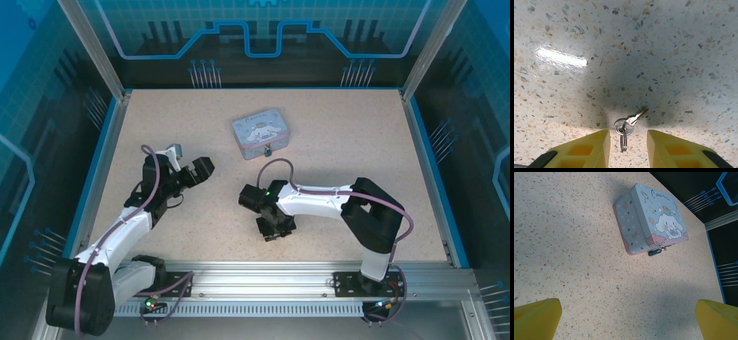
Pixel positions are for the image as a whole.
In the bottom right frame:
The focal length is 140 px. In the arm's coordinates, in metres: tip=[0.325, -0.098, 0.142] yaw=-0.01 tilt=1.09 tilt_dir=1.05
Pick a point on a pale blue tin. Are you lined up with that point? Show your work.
Pale blue tin: pixel (661, 217)
Where the gripper would land if it went straight down: (561, 309)
Error right in the image ≈ 0.141 m
Error up in the image ≈ 0.185 m
Image right, in the arm's axes = (cos(yaw), sin(yaw)) = (cos(-0.01), sin(-0.01)) = (1.000, -0.010)
Image up, in the arm's axes = (-sin(yaw), cos(yaw)) = (0.010, 1.000)
Move = error right · image right + error up · image up = 0.141 · (1.000, -0.010) + 0.185 · (0.010, 1.000) = (0.143, 0.184) m
Goal = tip + move = (0.325, -0.098) + (0.143, 0.184) = (0.468, 0.086) m
Distance to move = √(0.143² + 0.184²) = 0.233 m
Lined up (within 0.02 m)? 0.233 ≥ 0.02, so no
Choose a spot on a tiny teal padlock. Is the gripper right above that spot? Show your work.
Tiny teal padlock: pixel (654, 253)
Where the gripper would land if it went straight down: (561, 309)
Error right in the image ≈ 0.190 m
Error up in the image ≈ 0.137 m
Image right, in the arm's axes = (cos(yaw), sin(yaw)) = (cos(-0.01), sin(-0.01)) = (1.000, -0.010)
Image up, in the arm's axes = (-sin(yaw), cos(yaw)) = (0.010, 1.000)
Move = error right · image right + error up · image up = 0.190 · (1.000, -0.010) + 0.137 · (0.010, 1.000) = (0.191, 0.135) m
Goal = tip + move = (0.325, -0.098) + (0.191, 0.135) = (0.516, 0.037) m
Distance to move = √(0.191² + 0.135²) = 0.234 m
Lined up (within 0.02 m)? 0.234 ≥ 0.02, so no
